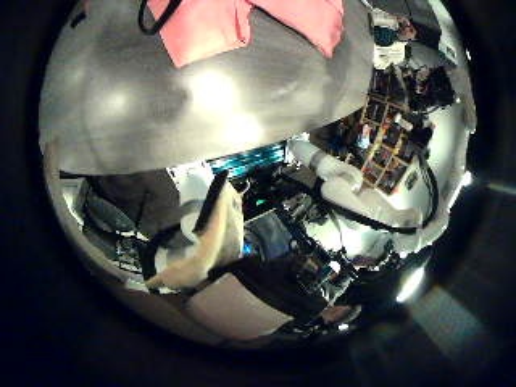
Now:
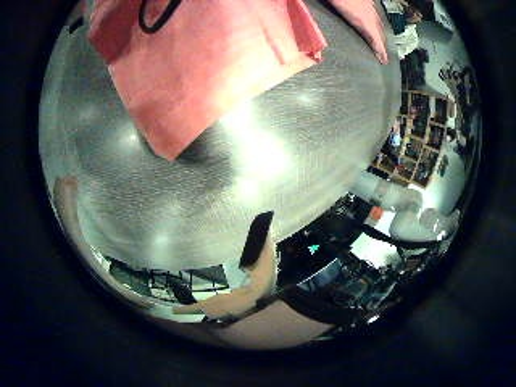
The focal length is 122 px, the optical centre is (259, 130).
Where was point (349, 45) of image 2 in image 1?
[280, 38]
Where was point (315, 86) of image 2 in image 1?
[245, 55]
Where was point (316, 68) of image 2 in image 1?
[248, 47]
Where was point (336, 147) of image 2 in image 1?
[260, 93]
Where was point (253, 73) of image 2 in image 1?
[214, 45]
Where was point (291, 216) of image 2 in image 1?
[227, 130]
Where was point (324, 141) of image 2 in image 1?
[250, 85]
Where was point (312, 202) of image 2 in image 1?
[243, 126]
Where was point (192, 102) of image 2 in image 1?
[191, 51]
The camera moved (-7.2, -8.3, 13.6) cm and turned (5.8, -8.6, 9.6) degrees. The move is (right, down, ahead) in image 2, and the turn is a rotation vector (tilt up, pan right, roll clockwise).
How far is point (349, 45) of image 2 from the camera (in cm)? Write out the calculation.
Same point in image 1: (280, 38)
Lens distortion: too large to triangulate
Estimated depth ≈ 12.1 cm
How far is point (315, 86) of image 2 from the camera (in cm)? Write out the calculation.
Same point in image 1: (245, 55)
Lens distortion: too large to triangulate
Estimated depth ≈ 10.9 cm
